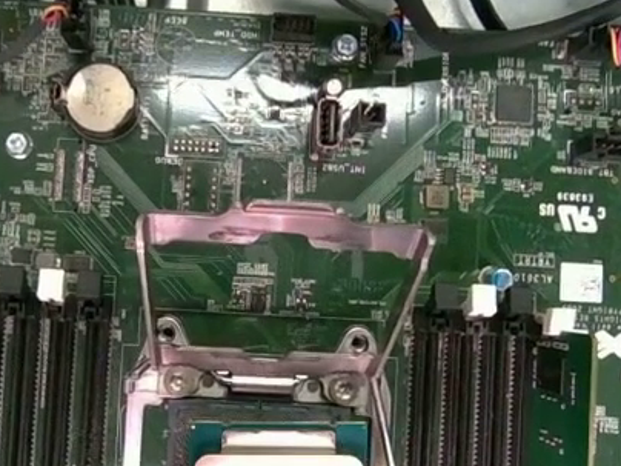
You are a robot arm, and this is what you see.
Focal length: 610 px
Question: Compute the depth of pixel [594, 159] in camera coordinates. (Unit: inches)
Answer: Approximately 7.5 in.

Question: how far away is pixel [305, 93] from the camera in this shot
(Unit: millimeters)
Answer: The depth is 184 mm.

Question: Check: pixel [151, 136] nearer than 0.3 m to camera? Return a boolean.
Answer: true

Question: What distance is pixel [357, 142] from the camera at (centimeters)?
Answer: It's about 18.5 cm away.

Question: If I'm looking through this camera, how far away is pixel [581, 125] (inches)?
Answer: Roughly 7.7 in.

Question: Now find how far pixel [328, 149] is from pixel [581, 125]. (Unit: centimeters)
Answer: Around 8.0 cm, point to point.

